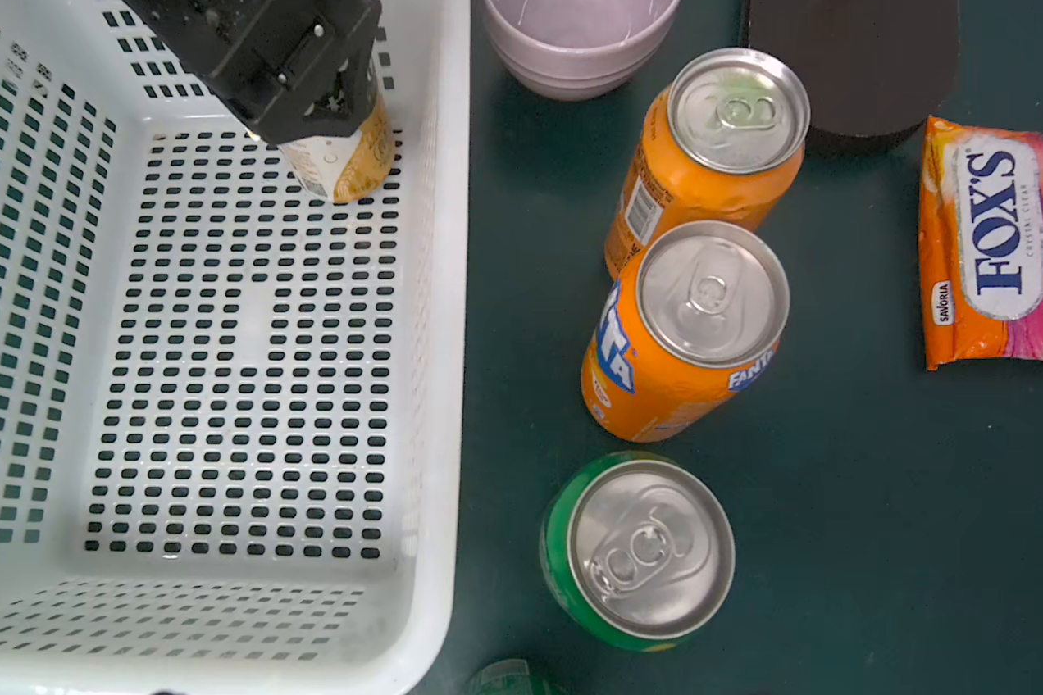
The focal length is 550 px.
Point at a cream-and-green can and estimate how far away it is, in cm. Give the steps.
Position in the image: (351, 170)
Endpoints: (306, 187), (386, 114)
Apparent span = √((386 - 306)² + (187 - 114)²) = 108 px
Physical span ≈ 6.1 cm
Distance = focal length × physical span / apparent span = 550 × 6.1 / 108 = 31.1 cm
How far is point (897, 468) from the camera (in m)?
0.30
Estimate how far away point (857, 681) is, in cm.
28.1
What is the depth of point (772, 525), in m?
0.30
